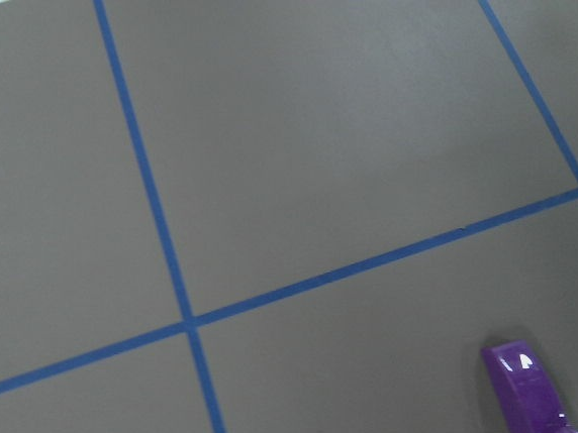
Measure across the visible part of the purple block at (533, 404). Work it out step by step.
Actual size ~ 4.4 cm
Edge pixels: (504, 415), (556, 396)
Size in pixels = sqrt((556 - 504)**2 + (415 - 396)**2) = 55 px
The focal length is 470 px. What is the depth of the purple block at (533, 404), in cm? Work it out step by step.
Distance from the camera = focal length * actual size / size in pixels = 470 * 4.4 / 55 = 37.6 cm
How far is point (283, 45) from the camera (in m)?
0.49
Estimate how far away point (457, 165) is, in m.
0.46
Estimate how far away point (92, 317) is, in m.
0.41
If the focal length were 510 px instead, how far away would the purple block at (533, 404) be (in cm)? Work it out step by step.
Distance from the camera = focal length * actual size / size in pixels = 510 * 4.4 / 55 = 40.8 cm
